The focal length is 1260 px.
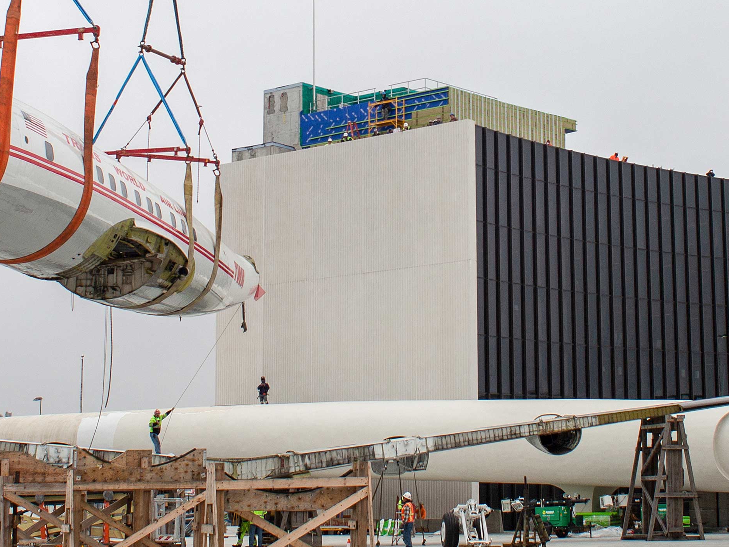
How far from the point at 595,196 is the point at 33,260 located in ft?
159

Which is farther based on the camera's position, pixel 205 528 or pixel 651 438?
pixel 651 438

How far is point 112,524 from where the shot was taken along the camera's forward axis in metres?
28.5

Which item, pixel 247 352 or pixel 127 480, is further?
pixel 247 352

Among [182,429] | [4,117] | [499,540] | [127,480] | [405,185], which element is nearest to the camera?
[4,117]

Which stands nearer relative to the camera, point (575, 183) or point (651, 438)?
point (651, 438)

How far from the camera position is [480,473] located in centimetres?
4711

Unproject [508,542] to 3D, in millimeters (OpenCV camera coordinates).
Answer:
(4097, 7575, 36073)

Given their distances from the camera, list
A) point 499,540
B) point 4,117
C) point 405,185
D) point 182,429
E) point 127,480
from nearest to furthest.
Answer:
point 4,117
point 127,480
point 499,540
point 182,429
point 405,185

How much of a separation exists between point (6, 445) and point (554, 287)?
129 ft

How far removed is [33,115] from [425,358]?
40961mm

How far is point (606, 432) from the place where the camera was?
43603 mm

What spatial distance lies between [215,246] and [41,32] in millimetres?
6034

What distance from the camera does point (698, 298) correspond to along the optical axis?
6835 centimetres

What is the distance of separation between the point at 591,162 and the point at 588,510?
19.9m

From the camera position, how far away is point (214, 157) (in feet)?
81.8

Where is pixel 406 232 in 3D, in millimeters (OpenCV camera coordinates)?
(2000, -1996, 60211)

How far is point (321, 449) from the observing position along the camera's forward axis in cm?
4493

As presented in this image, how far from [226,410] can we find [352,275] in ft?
39.5

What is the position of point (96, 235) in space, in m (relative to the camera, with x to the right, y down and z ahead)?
(-4.41, -0.63, 20.88)

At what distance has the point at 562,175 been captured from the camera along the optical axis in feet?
210

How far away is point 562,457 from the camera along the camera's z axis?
4467 centimetres

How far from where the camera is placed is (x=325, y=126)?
2668 inches
